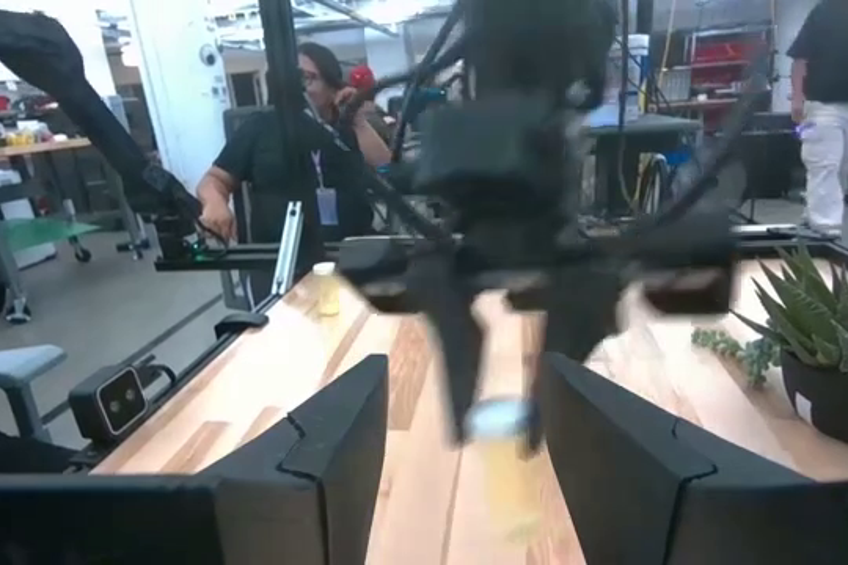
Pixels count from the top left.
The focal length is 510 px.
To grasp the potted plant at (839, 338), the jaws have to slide right.
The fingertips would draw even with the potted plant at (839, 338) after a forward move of 19.2 centimeters.
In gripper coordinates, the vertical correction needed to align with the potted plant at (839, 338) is 8.7 centimeters down.
